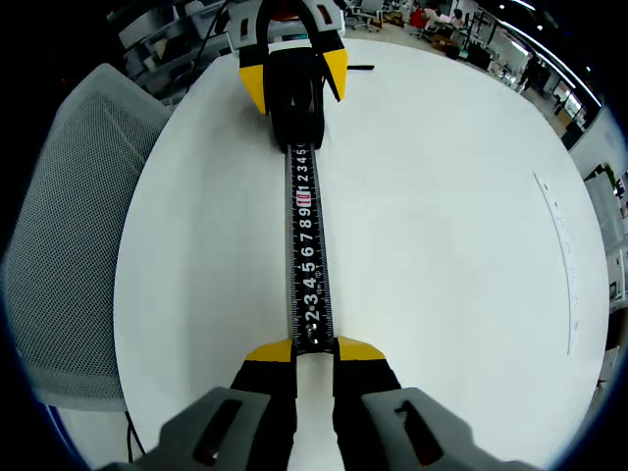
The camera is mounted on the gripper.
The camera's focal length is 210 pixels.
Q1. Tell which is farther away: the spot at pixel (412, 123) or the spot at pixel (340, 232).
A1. spot at pixel (412, 123)

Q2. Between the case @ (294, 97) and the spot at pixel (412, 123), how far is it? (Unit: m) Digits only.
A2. 0.145

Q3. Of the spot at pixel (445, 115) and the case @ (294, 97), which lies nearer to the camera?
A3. case @ (294, 97)

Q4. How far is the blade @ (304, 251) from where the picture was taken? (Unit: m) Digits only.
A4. 0.130

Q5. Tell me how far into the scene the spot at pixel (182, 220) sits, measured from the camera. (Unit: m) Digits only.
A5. 0.158

